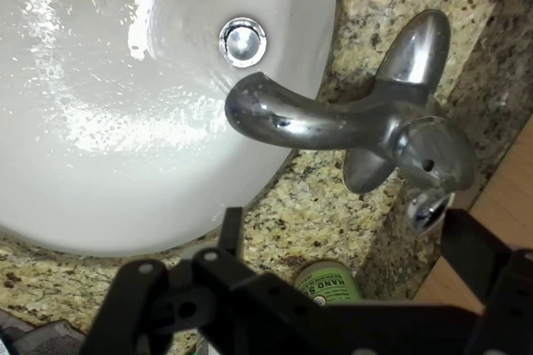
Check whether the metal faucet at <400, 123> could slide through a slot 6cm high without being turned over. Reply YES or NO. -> NO
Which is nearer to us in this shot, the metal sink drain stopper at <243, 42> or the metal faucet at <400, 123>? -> the metal faucet
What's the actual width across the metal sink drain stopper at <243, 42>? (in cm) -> ~5.2cm
